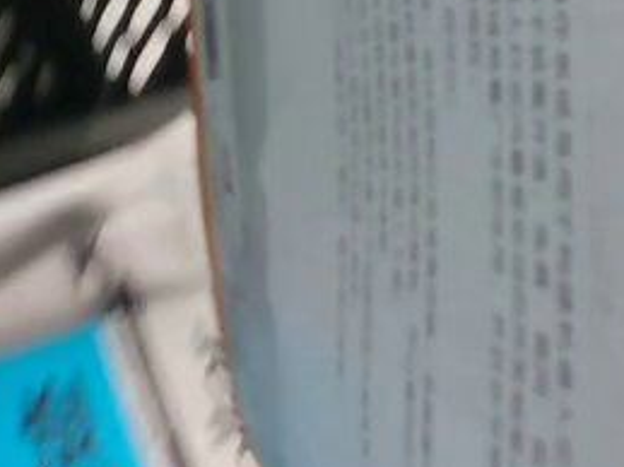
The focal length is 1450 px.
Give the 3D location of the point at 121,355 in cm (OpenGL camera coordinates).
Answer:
(-6.2, -4.0, -47.8)

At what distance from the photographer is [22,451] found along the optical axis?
0.44m

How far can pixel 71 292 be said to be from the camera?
21.03 inches

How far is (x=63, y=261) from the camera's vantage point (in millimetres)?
539

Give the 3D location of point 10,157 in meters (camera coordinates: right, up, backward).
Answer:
(-0.108, 0.027, -0.519)

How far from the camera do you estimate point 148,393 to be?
480 millimetres

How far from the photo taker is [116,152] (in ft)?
1.80

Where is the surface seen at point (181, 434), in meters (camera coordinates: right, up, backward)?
(-0.043, -0.066, -0.484)

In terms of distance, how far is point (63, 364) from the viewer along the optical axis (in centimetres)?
46.2

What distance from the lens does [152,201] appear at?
58.0 centimetres

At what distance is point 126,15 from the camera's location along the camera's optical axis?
0.57 metres

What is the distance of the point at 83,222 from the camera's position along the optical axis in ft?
1.80
